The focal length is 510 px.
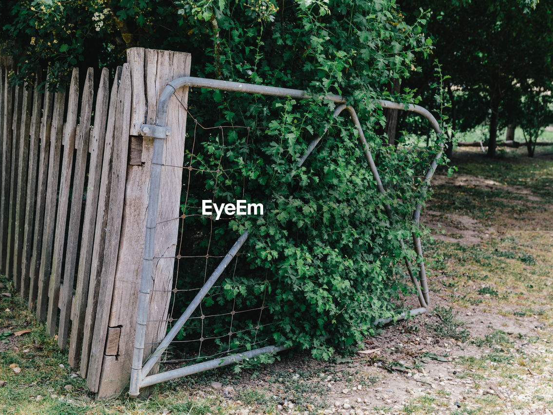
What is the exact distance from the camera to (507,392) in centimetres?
365

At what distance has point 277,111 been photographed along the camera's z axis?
3.58 metres

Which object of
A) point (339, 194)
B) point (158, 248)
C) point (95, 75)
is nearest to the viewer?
point (158, 248)

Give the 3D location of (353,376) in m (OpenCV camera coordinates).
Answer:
(0.57, 1.25, 3.74)

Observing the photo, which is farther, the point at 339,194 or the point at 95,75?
the point at 95,75

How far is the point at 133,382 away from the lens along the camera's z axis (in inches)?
118

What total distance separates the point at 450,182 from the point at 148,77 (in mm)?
11448

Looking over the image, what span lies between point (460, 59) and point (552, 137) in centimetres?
1359

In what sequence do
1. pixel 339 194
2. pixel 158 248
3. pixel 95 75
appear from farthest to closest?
pixel 95 75 → pixel 339 194 → pixel 158 248

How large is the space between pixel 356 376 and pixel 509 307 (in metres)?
2.49

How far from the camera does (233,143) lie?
11.5ft

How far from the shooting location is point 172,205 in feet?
10.3

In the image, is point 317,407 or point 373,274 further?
point 373,274

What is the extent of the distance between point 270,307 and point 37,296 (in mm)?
1910

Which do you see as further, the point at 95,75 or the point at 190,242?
the point at 95,75

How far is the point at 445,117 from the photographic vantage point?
4445 mm

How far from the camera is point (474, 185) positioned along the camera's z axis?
12936 mm

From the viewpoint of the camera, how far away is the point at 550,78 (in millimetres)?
15658

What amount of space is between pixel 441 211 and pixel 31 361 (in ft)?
26.3

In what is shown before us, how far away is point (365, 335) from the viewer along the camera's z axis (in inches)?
169

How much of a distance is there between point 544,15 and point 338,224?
6.83m

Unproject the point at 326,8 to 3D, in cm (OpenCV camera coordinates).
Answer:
(31, -125, 318)

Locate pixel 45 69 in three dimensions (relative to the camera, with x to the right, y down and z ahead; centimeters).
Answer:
(-192, -115, 425)
